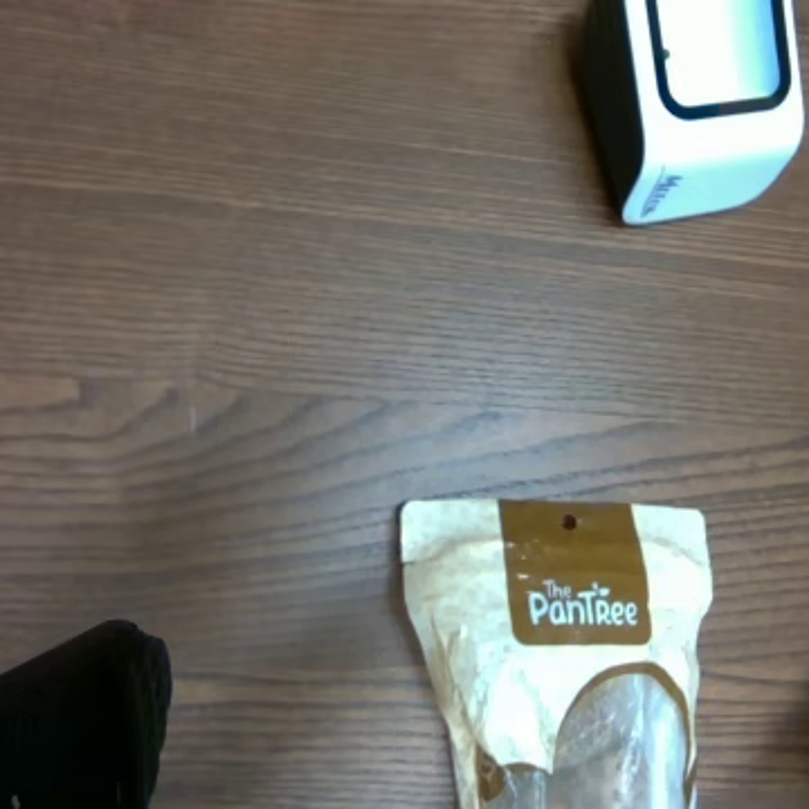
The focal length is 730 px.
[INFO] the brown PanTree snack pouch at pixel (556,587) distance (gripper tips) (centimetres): 22.5
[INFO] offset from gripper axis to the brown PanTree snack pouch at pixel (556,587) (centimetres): 2.1 to the right, 13.6 down
